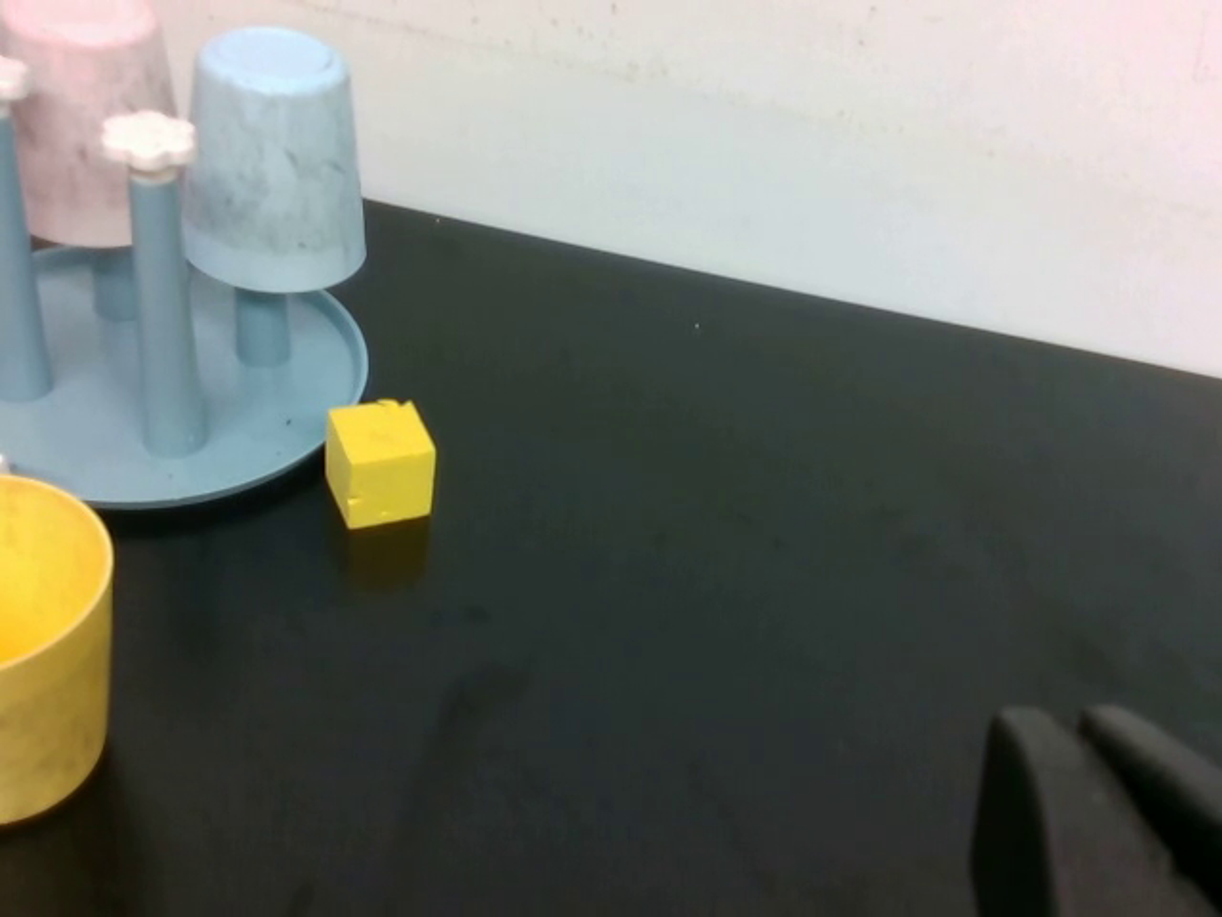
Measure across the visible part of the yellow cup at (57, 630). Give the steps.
Real size ≈ 9.6 cm
Edge pixels: (57, 490), (57, 803)
Size in pixels = 803 - 490 = 313 px
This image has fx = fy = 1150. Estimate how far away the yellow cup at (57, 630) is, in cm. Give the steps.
Distance from the camera = focal length * real size / size in pixels = 1150 * 9.6 / 313 = 35.3 cm
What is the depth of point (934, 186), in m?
0.61
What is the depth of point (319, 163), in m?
0.43
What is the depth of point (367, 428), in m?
0.46
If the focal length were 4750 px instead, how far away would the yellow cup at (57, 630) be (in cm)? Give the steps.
Distance from the camera = focal length * real size / size in pixels = 4750 * 9.6 / 313 = 145.7 cm
